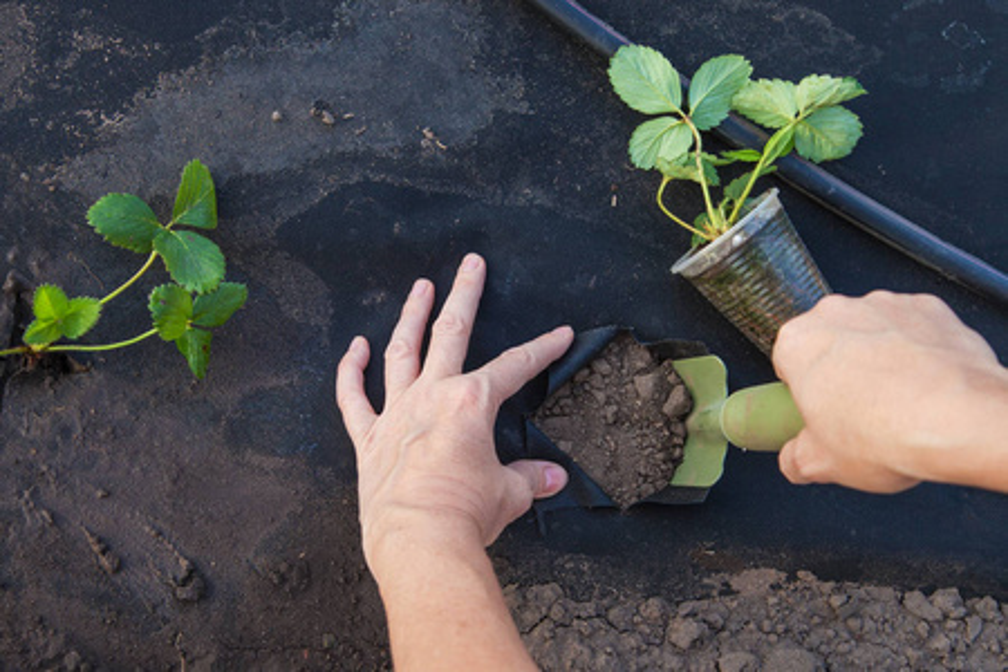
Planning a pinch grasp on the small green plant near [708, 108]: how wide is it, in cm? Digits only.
13.5
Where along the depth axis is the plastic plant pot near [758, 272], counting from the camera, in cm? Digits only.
64.0
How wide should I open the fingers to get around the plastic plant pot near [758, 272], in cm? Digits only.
6.9
